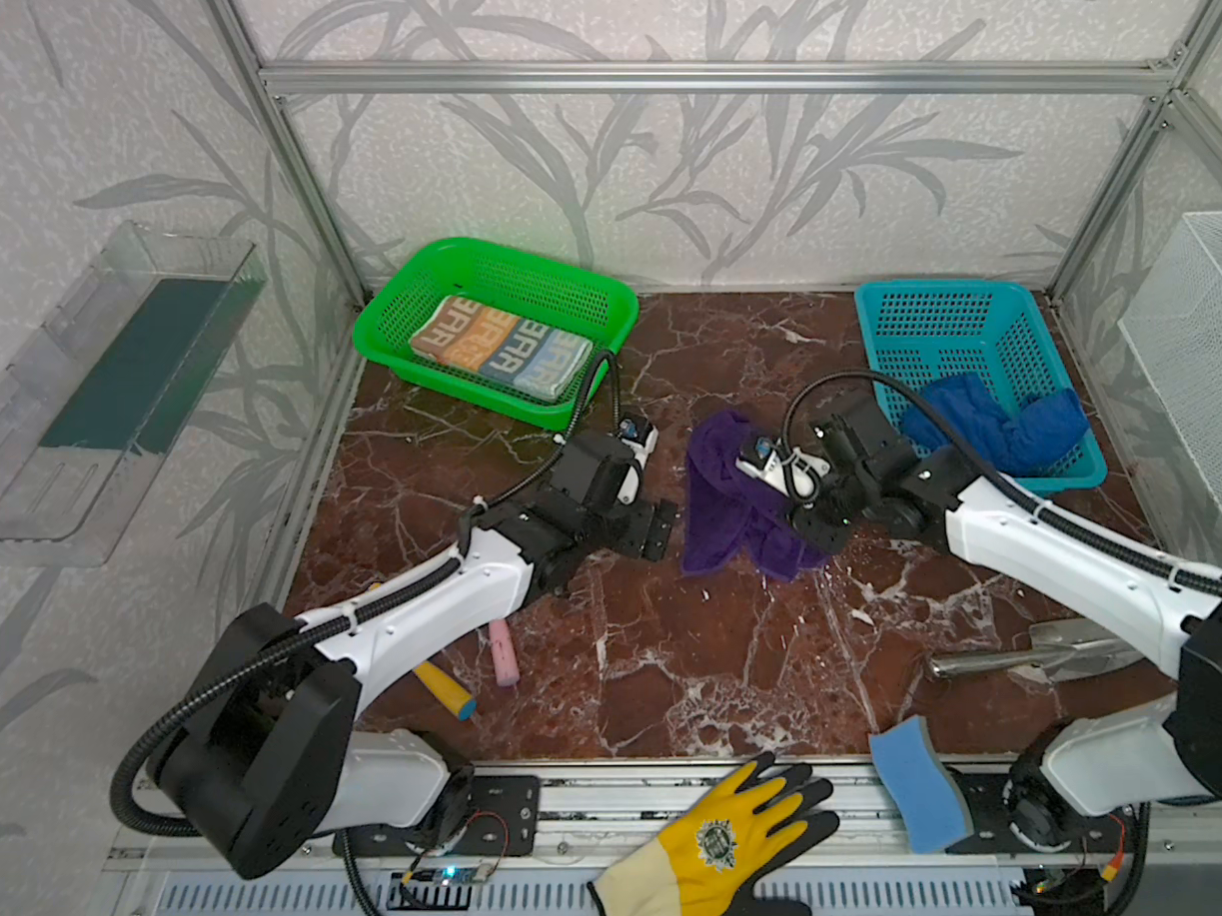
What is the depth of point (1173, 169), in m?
1.013
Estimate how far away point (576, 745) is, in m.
0.801
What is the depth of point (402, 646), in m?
0.489
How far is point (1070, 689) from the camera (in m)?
0.843
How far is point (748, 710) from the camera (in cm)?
82.5
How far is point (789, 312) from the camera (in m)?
1.223
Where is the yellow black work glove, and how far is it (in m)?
(705, 874), 0.699 m
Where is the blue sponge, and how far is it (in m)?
(927, 798), 0.727 m
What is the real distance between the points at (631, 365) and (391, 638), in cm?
69.7
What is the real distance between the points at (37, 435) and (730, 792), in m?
0.740
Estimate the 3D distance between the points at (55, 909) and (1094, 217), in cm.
149.3
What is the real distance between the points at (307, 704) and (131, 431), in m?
0.335
